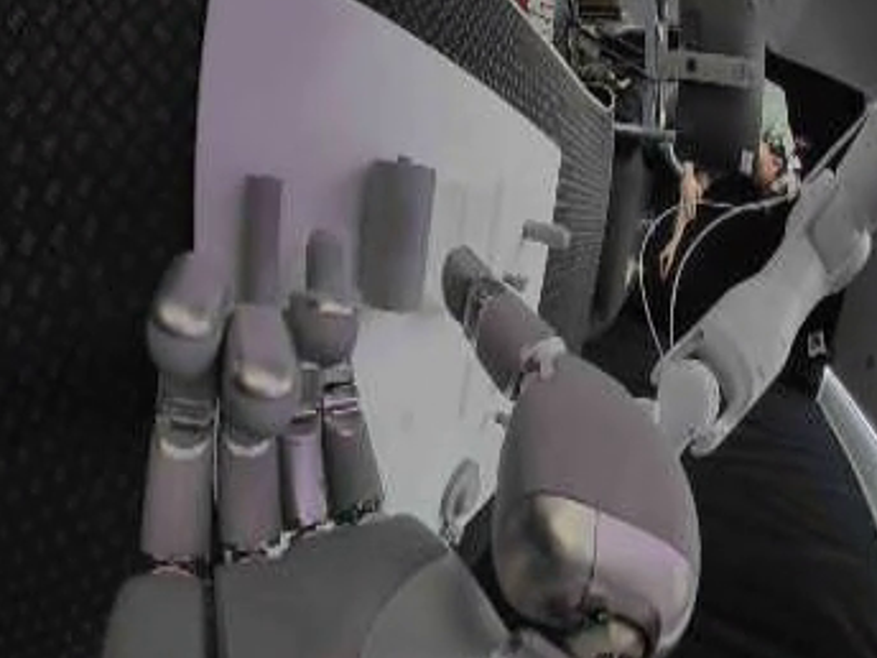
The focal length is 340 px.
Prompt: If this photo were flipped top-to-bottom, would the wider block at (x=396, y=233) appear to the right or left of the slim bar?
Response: right

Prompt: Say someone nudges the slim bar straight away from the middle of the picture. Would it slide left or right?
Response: left

